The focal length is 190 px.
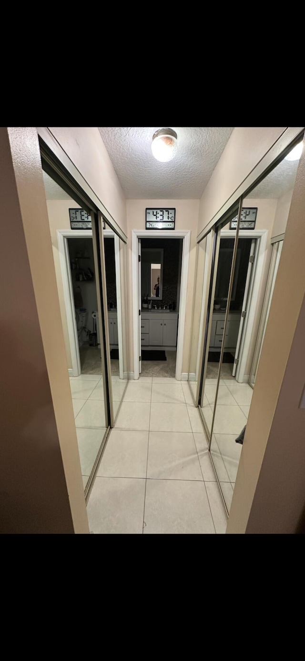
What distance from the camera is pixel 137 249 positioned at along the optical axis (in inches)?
98.3

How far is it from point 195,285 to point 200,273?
22 centimetres

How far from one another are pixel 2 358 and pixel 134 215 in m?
2.32

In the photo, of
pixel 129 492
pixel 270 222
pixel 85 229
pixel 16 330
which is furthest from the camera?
pixel 85 229

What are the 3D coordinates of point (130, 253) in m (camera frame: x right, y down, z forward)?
(-0.28, -0.98, 2.46)

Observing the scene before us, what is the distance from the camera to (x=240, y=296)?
1.59 meters

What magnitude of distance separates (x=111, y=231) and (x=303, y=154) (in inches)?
66.6

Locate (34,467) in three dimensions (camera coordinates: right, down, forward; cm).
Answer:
(-45, 52, 74)

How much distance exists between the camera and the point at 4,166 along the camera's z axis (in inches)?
18.8

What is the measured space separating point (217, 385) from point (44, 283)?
1438 mm

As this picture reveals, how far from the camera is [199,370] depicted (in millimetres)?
2299

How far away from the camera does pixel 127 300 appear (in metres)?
2.57

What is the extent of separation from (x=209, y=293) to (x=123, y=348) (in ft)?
4.47

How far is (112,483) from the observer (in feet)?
4.84

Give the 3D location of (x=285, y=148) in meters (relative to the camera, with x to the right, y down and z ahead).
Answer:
(0.52, -0.71, 0.76)

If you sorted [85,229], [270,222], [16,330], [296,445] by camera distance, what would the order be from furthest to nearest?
[85,229] > [270,222] > [296,445] > [16,330]

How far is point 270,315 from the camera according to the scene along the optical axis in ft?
2.43

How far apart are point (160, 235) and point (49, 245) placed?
2.04 metres

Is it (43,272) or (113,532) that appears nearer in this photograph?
(43,272)

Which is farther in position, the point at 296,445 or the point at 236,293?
the point at 236,293

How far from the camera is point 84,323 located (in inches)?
114

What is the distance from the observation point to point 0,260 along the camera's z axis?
53 cm

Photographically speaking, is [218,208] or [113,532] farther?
[218,208]
